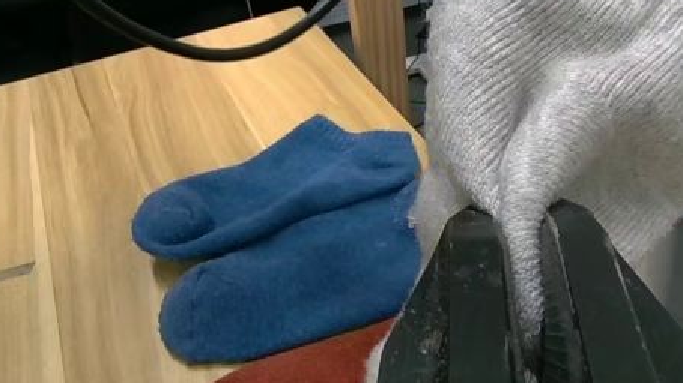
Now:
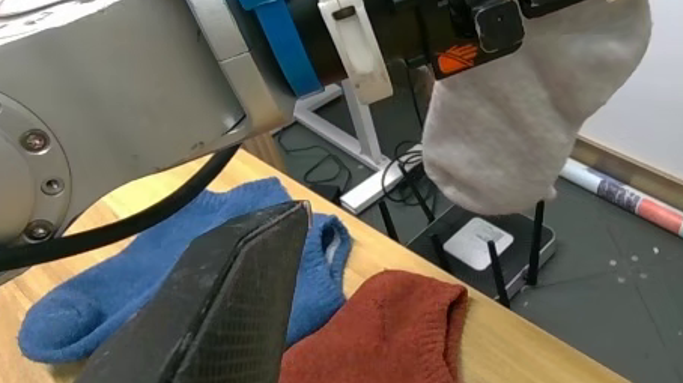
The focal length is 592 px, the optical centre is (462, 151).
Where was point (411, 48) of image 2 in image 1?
moved
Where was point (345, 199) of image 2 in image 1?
hidden
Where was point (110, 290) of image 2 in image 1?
[224, 200]
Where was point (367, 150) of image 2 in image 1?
hidden
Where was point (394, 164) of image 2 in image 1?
hidden
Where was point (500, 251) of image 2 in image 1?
hidden
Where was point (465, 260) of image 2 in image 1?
hidden
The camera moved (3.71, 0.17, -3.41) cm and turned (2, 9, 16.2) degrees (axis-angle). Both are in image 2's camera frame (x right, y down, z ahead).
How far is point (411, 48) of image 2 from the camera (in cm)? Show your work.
Same point in image 1: it moved, so can't triangulate
Depth by eye ≈ 16.5 cm
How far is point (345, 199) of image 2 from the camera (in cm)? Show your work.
Same point in image 1: hidden, so can't triangulate
Depth by eye ≈ 121.4 cm
